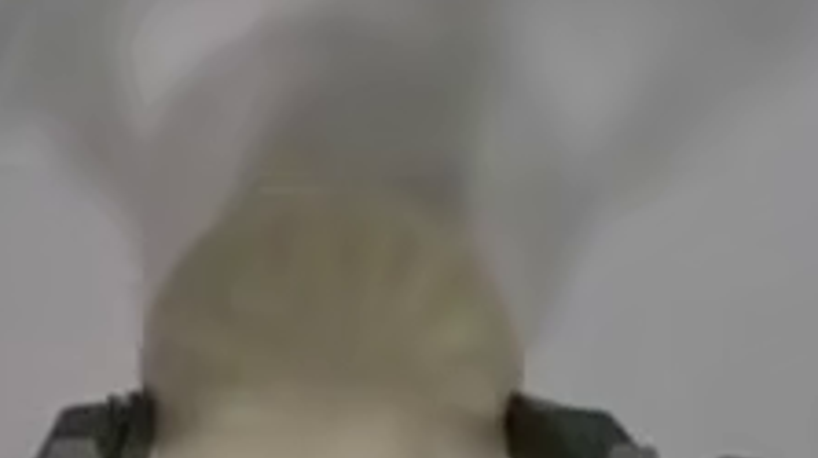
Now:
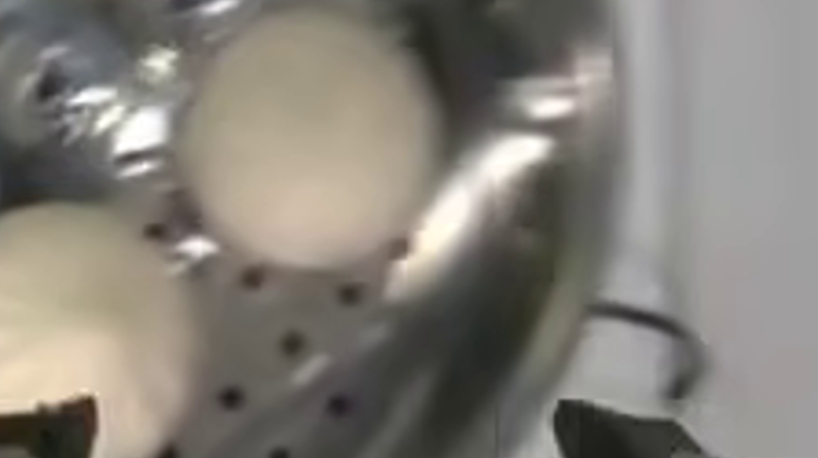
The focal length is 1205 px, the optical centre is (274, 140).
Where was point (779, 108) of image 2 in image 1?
out of view
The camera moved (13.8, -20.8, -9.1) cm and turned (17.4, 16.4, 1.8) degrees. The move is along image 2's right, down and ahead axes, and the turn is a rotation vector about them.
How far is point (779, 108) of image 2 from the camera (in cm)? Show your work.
In image 1: out of view, so can't triangulate
Depth by eye: about 57.8 cm
